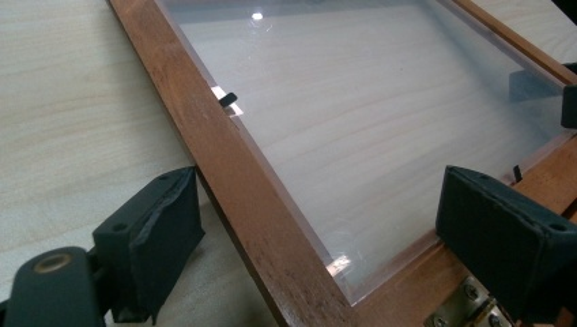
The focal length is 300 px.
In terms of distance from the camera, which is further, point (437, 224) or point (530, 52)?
point (530, 52)

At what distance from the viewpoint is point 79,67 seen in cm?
12.9

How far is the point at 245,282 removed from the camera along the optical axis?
11.3cm

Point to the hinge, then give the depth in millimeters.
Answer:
(470, 307), 93 millimeters

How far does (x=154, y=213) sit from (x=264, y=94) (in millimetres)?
102

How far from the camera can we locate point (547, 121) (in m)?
0.245

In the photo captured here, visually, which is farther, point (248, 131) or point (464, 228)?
point (248, 131)

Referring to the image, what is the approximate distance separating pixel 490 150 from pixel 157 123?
0.210 metres

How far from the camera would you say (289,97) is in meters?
0.162

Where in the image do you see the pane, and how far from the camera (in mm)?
(354,123), 170 mm

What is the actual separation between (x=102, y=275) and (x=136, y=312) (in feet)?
0.036

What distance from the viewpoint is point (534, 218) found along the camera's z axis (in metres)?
0.065

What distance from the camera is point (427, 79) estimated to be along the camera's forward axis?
215mm

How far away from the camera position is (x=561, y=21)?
0.372 meters

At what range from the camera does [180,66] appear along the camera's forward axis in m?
0.106

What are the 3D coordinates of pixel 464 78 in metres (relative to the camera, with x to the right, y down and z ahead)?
(0.140, -0.068, 0.234)

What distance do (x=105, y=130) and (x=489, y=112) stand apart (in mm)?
252

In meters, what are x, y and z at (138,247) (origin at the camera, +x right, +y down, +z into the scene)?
(-0.031, 0.017, 0.060)

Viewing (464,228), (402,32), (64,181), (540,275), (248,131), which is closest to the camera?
(540,275)
